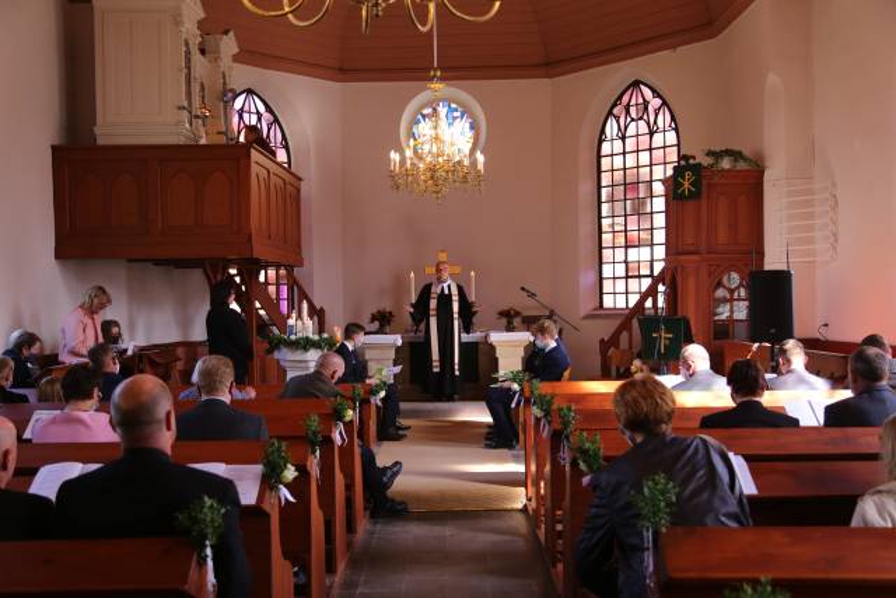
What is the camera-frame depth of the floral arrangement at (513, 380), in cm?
817.2
